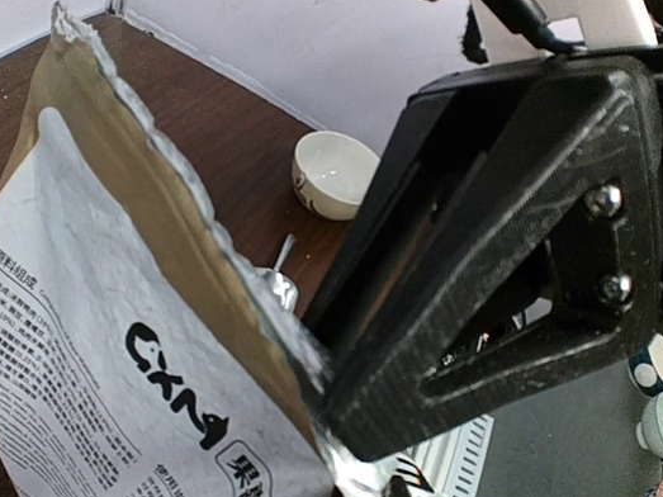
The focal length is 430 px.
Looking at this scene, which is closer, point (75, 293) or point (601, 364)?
point (601, 364)

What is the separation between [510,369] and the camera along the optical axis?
0.074 m

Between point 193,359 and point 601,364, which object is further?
point 193,359

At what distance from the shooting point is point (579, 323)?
8.3cm

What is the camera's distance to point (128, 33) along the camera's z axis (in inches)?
23.62

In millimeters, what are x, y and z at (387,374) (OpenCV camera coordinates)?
(9, 20, 65)

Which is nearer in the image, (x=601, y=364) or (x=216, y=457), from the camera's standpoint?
(x=601, y=364)

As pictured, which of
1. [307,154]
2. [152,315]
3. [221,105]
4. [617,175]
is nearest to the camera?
[617,175]

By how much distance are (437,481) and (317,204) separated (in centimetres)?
31.7

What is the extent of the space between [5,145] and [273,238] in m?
0.351

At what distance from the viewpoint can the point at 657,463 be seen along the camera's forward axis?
1.548ft

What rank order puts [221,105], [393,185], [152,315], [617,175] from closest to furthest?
[617,175] → [393,185] → [152,315] → [221,105]

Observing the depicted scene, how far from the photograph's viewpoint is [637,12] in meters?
0.069

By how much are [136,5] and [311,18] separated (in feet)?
1.222

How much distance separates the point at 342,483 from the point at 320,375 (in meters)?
0.022

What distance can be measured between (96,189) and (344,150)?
1.392 ft

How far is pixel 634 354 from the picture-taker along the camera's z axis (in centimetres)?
8.0

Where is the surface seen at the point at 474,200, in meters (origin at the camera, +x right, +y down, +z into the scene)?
(0.024, -0.008, 0.069)

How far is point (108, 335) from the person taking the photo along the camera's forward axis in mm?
119

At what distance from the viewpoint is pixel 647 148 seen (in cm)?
6.4

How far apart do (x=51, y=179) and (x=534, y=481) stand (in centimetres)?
51.1

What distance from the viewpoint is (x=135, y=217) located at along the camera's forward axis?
0.113 m

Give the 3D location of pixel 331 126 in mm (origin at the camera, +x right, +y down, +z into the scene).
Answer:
(-2, -199, 677)
